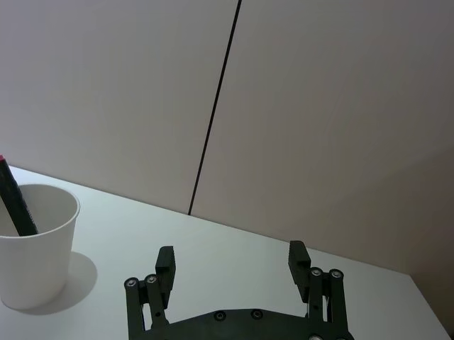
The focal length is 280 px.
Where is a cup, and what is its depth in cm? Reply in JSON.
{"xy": [35, 260], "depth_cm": 26.0}
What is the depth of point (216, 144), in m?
0.453
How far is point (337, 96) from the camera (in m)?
0.397
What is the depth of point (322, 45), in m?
0.371
